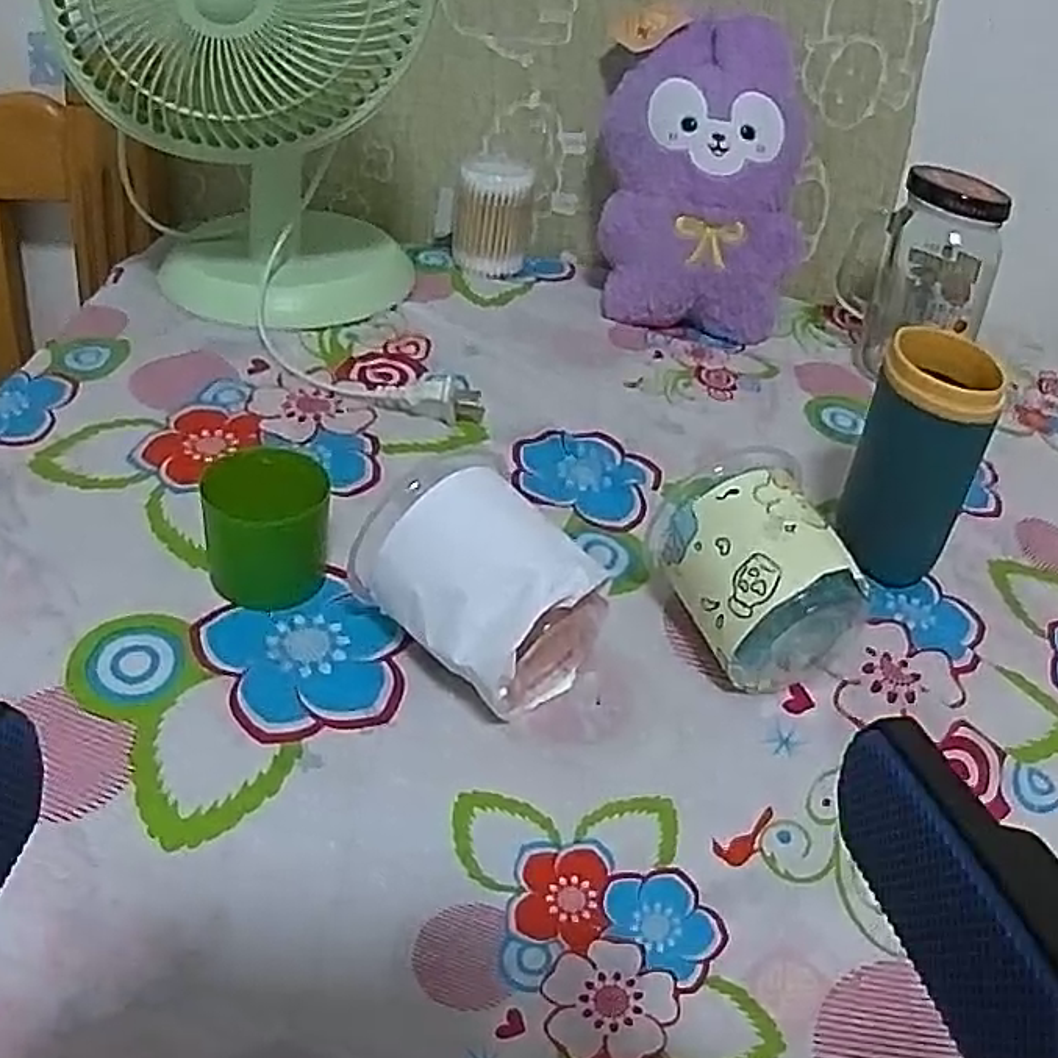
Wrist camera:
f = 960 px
Which way, left or right, should the white cup at pixel (488, 588) be dragged across the image to reach the teal cup at pixel (921, 471)? -> right
In terms of width, is the white cup at pixel (488, 588) larger than 3.8 cm? True or false? -> true
With the gripper fingers opening to 3 cm, is the small green cup at pixel (264, 525) narrow enough to fit between them? True or false? -> false
Horizontal direction for moving the white cup at pixel (488, 588) to the yellow cup at pixel (757, 588)? (left/right) -> right
Toward which side of the image, left or right, must the small green cup at pixel (264, 525) move to be horizontally centred? -> right
